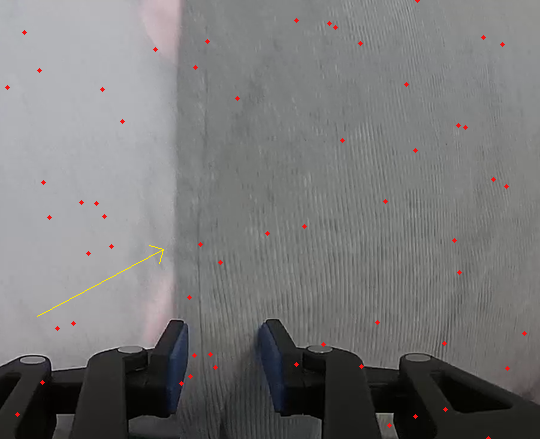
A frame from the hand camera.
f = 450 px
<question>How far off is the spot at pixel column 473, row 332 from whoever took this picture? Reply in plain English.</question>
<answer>Around 207 mm.</answer>
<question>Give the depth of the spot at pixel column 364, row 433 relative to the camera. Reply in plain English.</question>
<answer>Estimated at 68 mm.</answer>
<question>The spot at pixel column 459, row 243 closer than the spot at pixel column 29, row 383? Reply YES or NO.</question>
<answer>NO</answer>
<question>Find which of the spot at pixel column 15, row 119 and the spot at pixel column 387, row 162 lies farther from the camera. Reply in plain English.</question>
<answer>The spot at pixel column 387, row 162 is more distant.</answer>
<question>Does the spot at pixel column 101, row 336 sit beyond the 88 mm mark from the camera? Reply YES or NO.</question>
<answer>YES</answer>
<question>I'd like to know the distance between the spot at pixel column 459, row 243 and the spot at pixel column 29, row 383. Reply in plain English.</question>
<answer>It comes to 197 mm.</answer>
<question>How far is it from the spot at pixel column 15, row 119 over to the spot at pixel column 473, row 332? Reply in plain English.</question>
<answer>Roughly 237 mm in a straight line.</answer>
